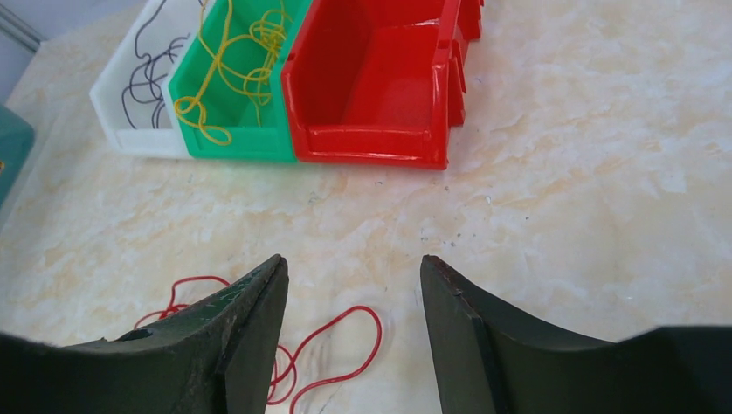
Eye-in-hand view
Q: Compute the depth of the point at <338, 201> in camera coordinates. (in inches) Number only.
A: 12.0
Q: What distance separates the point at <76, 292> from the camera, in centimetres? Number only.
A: 37.5
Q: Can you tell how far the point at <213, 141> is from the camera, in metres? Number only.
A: 0.329
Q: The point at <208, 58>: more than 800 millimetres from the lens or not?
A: no
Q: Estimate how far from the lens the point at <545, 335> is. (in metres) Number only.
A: 0.072
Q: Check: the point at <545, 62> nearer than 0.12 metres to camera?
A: no
